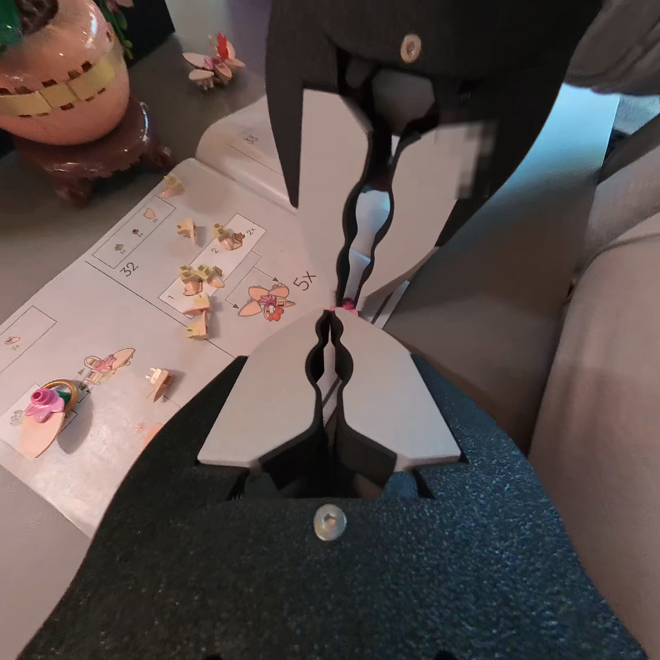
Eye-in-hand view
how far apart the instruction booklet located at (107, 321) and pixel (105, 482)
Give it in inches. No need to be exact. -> Looks like 3 in.
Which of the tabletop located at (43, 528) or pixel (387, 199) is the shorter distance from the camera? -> That's the tabletop located at (43, 528).
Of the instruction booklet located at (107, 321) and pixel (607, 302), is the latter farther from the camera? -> nope
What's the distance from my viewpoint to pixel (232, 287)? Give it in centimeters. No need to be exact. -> Its depth is about 17 cm.
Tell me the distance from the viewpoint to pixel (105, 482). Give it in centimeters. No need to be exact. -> It's about 13 cm away.
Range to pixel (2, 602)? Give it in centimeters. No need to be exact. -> Close to 11 cm.
